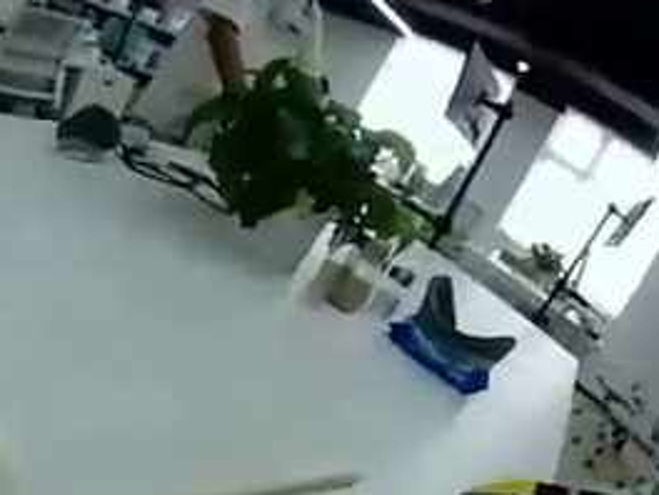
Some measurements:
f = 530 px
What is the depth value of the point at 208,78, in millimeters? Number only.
1443
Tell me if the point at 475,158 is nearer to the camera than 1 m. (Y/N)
N.
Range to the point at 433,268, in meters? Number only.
1.653
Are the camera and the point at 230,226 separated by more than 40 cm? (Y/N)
Y.
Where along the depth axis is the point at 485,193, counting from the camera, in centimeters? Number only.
562.6
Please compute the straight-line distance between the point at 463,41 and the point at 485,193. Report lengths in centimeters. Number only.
177.4
